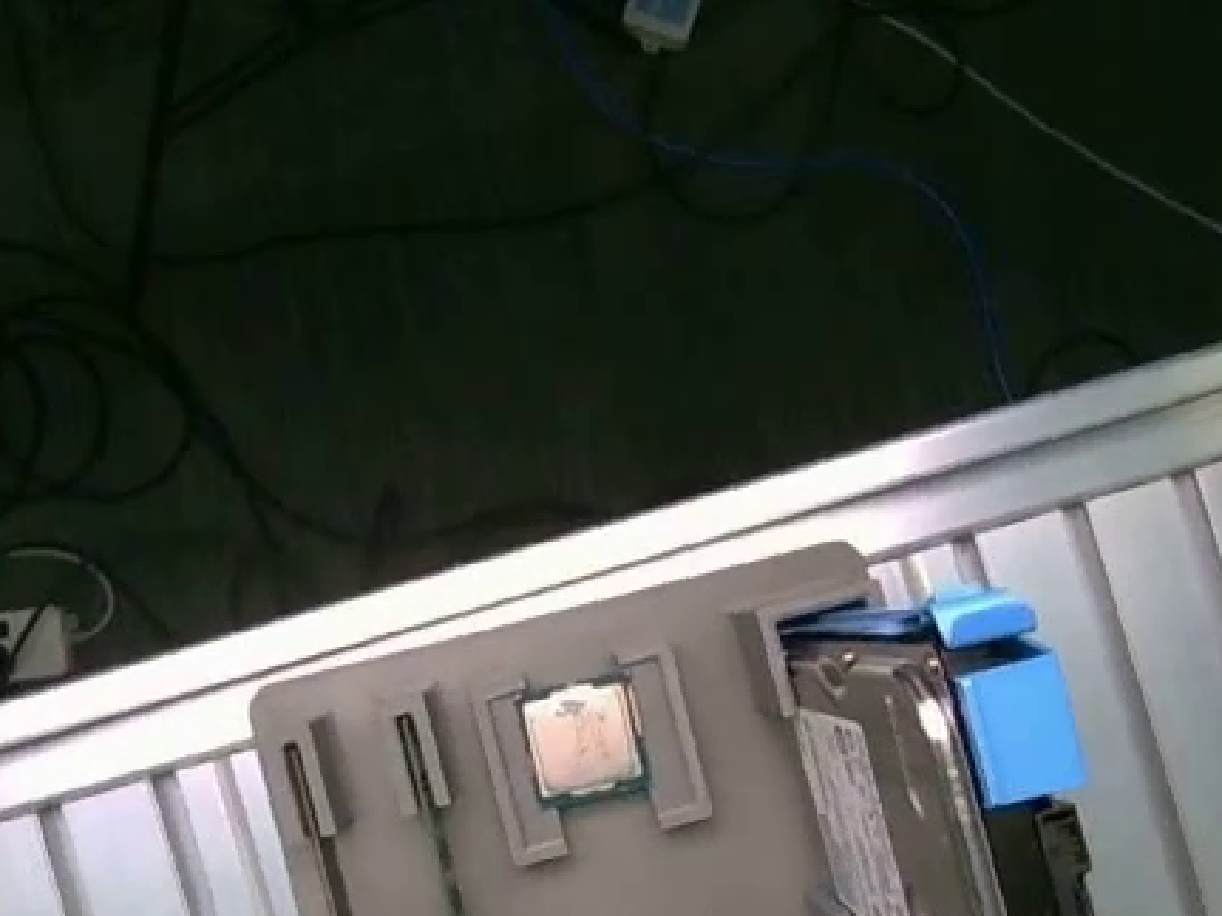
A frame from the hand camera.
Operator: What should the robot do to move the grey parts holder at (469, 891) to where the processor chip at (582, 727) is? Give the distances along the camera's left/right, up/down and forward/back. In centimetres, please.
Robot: Right by 3.7 centimeters, up by 5.5 centimeters, back by 0.9 centimeters
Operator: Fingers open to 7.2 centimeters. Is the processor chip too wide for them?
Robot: No
